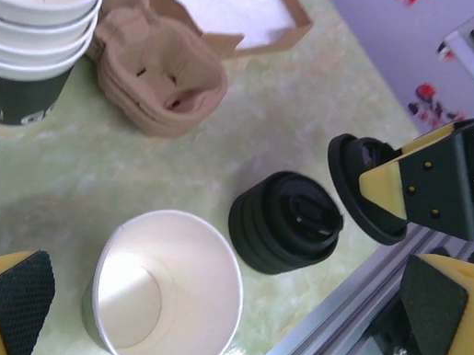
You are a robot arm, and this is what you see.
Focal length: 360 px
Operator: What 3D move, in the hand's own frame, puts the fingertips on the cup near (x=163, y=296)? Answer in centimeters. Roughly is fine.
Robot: It's 5 centimeters to the left, 19 centimeters down and 12 centimeters forward in the gripper's frame.
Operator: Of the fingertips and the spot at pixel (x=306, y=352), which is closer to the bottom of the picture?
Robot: The spot at pixel (x=306, y=352) is nearer the bottom of the picture than the fingertips.
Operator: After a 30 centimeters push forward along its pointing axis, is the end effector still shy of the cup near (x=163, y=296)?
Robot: No.
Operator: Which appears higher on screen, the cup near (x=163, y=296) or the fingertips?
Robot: In the photo, the fingertips appear higher than the cup near (x=163, y=296).
